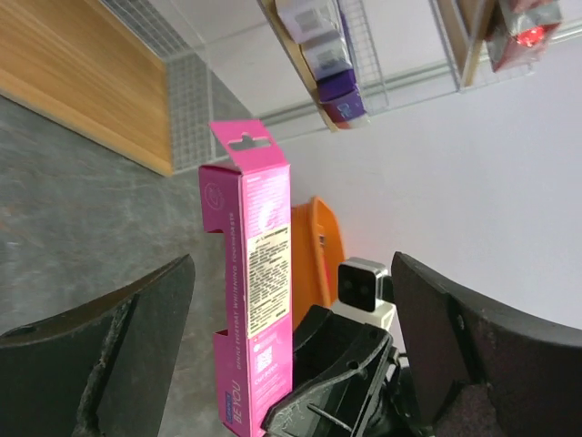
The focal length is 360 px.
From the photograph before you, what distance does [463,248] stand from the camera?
791mm

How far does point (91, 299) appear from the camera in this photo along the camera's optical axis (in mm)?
348

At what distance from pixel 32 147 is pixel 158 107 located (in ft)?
0.70

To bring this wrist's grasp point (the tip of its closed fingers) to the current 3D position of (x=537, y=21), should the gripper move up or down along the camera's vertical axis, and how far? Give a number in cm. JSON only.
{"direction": "up", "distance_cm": 17.0}

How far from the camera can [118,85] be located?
0.43m

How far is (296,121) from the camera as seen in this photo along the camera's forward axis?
0.96m

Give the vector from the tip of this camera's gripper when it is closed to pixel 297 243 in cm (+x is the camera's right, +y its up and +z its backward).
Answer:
(0.5, -2.3, -48.1)

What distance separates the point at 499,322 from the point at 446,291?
23 mm

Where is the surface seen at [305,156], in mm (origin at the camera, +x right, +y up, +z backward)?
(23, 166, -933)

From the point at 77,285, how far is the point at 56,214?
7.0 centimetres

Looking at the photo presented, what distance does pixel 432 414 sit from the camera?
0.349 ft

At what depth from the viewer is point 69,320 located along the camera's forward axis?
0.08 meters

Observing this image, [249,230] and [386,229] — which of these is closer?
[249,230]

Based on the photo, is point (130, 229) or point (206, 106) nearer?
point (130, 229)

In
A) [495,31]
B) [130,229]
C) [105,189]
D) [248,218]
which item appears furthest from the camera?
[130,229]

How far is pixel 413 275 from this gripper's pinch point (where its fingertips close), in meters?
0.05

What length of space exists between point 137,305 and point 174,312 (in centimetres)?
3.0

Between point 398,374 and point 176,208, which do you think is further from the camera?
point 176,208

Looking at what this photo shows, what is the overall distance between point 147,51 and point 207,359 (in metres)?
0.45

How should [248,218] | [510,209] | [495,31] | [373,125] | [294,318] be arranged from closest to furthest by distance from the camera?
[248,218] → [495,31] → [294,318] → [510,209] → [373,125]

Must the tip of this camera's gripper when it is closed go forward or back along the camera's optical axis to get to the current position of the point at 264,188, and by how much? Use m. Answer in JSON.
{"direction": "forward", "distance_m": 0.019}

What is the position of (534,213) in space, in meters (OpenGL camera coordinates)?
(0.514, 0.014, -0.762)

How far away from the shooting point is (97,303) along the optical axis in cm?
9.3

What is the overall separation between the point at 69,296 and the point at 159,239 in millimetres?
153

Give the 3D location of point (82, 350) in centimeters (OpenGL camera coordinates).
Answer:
(-4.3, -2.6, -7.1)

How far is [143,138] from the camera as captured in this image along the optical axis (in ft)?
1.51

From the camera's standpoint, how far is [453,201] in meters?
0.81
